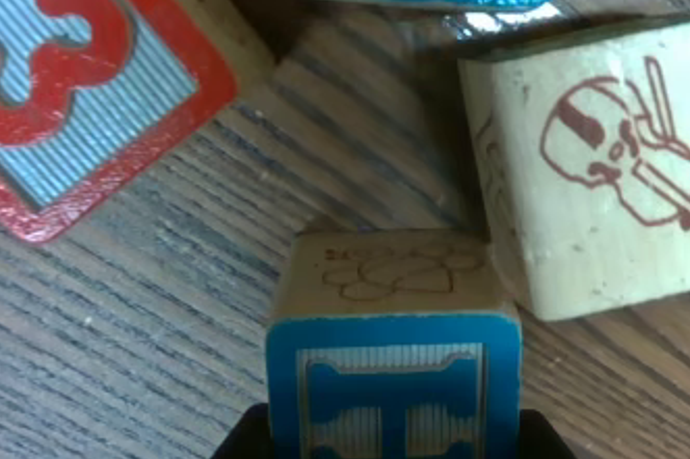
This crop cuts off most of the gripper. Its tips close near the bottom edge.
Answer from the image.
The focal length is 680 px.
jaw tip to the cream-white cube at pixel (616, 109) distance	0.054 m.
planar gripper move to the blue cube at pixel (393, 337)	Left by 0.003 m and up by 0.024 m.
